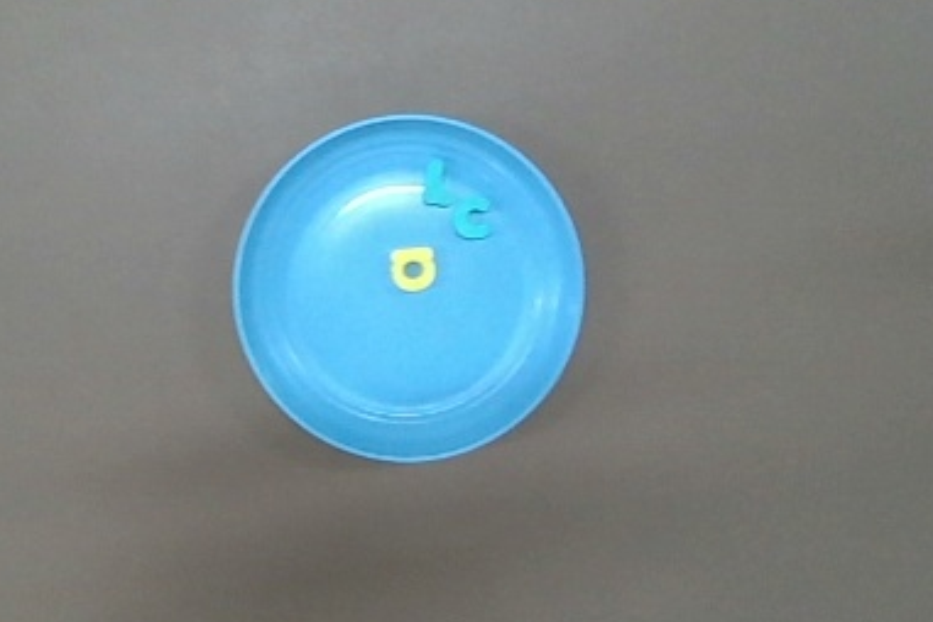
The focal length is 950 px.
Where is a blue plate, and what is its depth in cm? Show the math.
Location: (407, 260)
Endpoints: (286, 411), (532, 165)
Span in pixels = sqrt((532 - 286)**2 + (411 - 165)**2) = 348 px
Physical span ~ 19.7 cm
Depth = focal length * physical span / span in pixels = 950 * 19.7 / 348 = 53.8 cm
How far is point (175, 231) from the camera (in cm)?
55.7
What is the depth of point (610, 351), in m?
0.564
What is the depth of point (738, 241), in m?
0.554
